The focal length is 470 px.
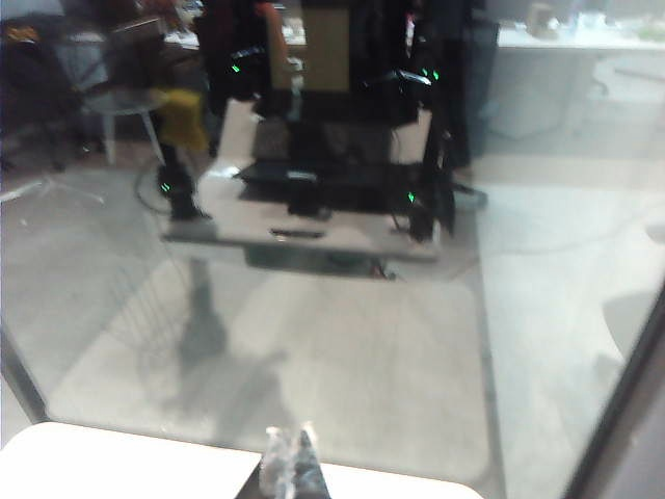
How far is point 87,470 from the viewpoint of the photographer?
2.281ft

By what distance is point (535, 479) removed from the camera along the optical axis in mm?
681

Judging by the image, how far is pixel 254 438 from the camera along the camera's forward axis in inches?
28.81

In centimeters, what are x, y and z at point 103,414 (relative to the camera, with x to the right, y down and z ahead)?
(-37.8, 26.7, 76.3)

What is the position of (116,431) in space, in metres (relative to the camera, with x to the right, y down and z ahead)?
(-0.350, 0.291, 0.751)

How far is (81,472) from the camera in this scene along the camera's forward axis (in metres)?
0.692

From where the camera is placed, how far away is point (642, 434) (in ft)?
1.676

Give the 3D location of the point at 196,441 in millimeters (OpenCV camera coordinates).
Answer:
(-226, 308, 756)

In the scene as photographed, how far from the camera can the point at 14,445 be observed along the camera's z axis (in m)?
0.728

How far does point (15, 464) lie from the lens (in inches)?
27.59

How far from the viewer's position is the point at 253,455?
28.17 inches

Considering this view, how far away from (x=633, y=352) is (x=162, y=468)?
2.108 ft

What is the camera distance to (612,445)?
55.9cm
